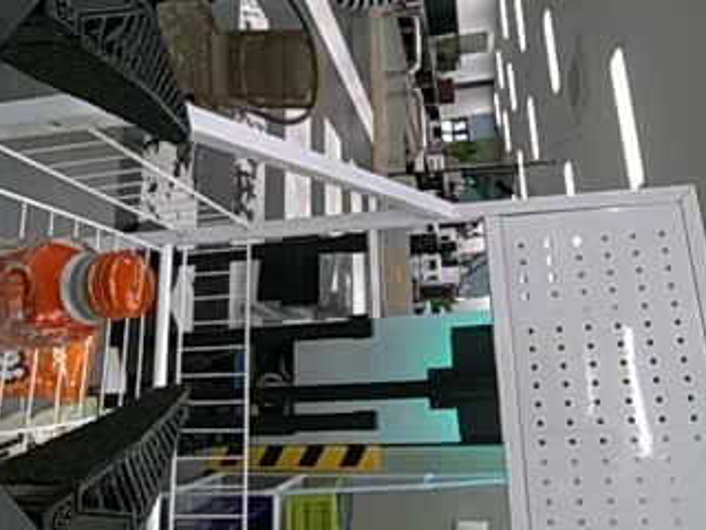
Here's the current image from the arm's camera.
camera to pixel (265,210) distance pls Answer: 3025 mm.
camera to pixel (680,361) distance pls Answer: 389 mm.
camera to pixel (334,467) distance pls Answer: 1969 mm.
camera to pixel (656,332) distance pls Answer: 397 mm.
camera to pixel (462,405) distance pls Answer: 1274 mm.
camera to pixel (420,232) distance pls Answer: 8622 mm.
